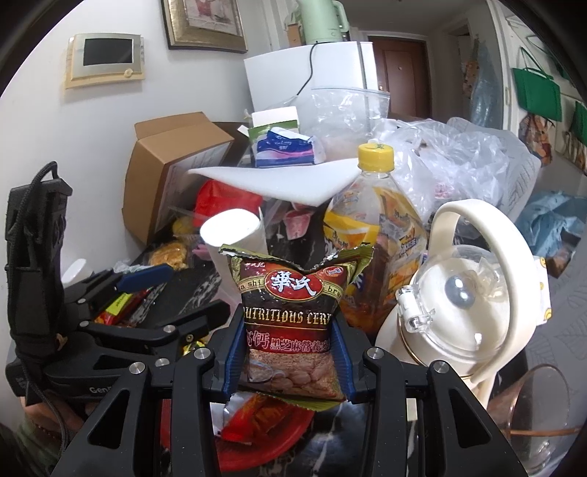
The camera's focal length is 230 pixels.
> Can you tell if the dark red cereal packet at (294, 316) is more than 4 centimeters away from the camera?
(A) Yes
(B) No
A
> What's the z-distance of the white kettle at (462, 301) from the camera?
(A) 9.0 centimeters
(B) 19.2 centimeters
A
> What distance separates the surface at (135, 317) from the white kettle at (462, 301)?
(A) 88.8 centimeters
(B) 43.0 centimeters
B
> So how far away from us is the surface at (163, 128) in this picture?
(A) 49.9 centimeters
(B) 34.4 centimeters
B
